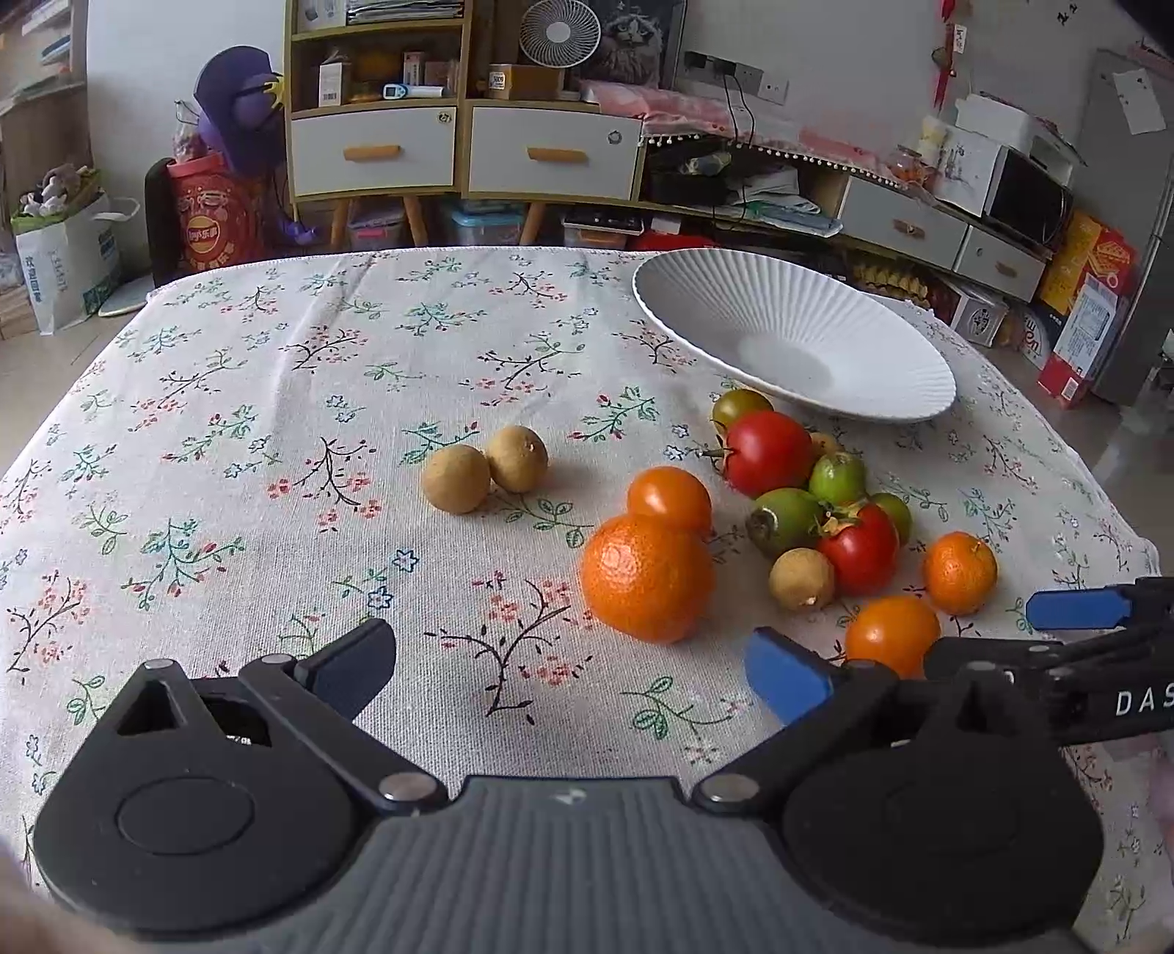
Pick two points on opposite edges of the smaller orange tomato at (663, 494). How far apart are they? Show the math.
Real span ≈ 3.2 cm
Opposite edges: (629, 483), (713, 510)
Apparent span = √((713 − 629)² + (510 − 483)²) = 88 px
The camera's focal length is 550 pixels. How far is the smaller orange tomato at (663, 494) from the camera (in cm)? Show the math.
Depth = focal length × real span / apparent span = 550 × 3.2 / 88 = 20.0 cm
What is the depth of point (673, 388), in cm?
28.6
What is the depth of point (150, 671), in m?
0.075
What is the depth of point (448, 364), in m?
0.284
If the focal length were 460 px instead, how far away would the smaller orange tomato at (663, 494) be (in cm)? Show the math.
Depth = focal length × real span / apparent span = 460 × 3.2 / 88 = 16.7 cm
